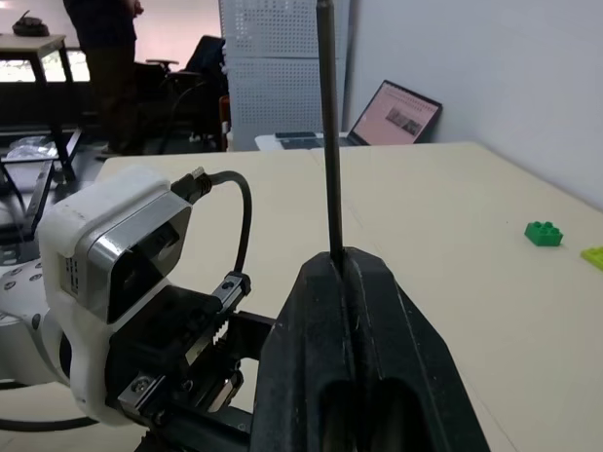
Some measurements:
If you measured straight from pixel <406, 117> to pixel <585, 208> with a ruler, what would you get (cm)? approximately 56.4 cm
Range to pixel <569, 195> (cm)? approximately 62.5 cm
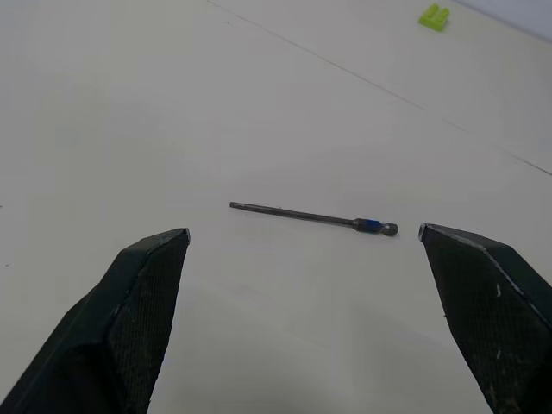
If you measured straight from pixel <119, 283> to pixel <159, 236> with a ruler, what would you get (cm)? approximately 2.4 cm
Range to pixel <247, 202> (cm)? approximately 19.9 cm
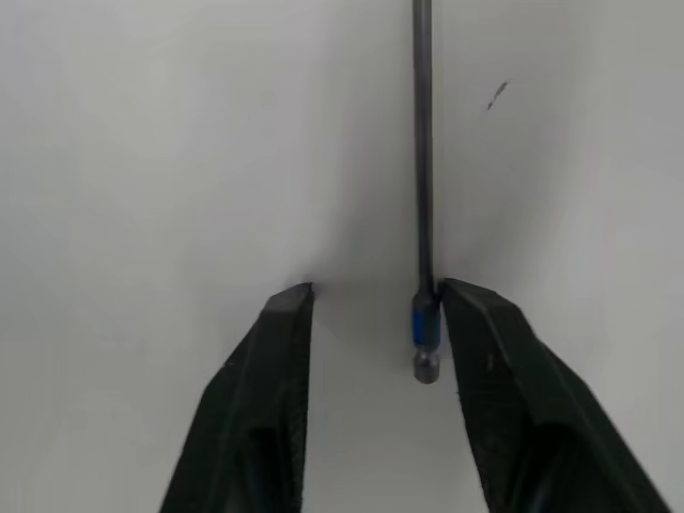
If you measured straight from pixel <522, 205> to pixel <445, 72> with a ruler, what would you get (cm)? approximately 3.4 cm
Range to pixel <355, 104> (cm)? approximately 8.5 cm
